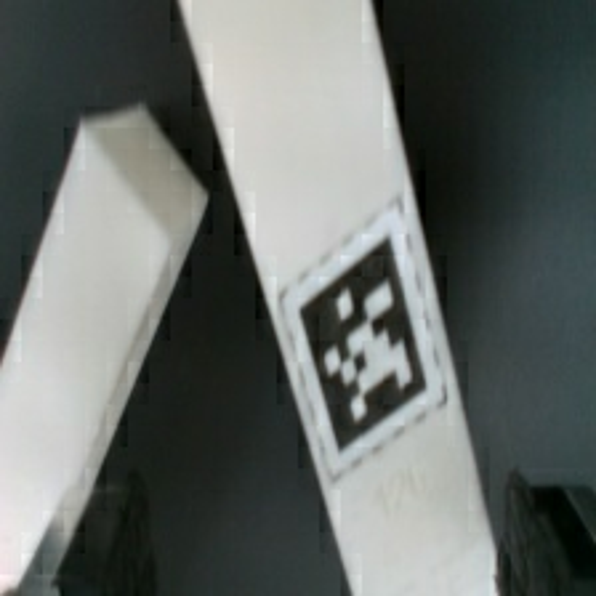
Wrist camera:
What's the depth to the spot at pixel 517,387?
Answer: Roughly 11.7 centimetres
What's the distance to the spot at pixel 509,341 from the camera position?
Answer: Roughly 11.5 centimetres
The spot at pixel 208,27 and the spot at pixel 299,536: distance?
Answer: Roughly 8.7 centimetres
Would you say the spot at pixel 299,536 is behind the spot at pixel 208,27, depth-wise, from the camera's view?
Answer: Yes
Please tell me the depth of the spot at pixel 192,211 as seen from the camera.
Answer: Roughly 9.8 centimetres
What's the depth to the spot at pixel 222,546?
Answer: Roughly 12.8 centimetres
